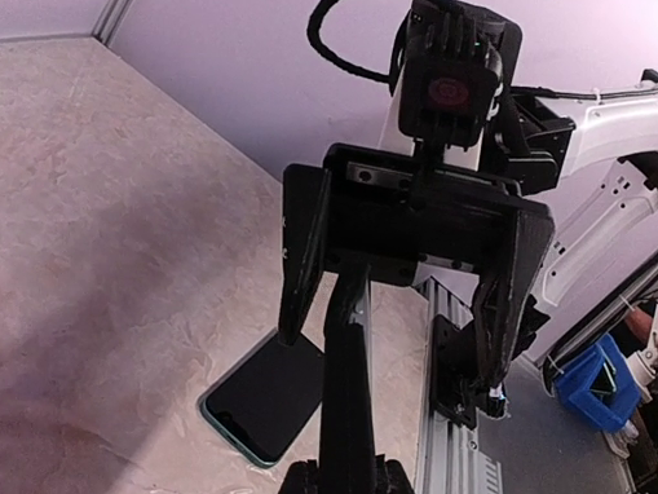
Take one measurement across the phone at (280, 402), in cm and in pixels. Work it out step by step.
Real span ≈ 7.3 cm
Edge pixels: (240, 362), (303, 425)
Span in pixels = √((303 - 240)² + (425 - 362)²) = 89 px
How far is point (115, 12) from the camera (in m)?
0.66
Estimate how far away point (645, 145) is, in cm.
36.1
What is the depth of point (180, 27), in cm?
67.5
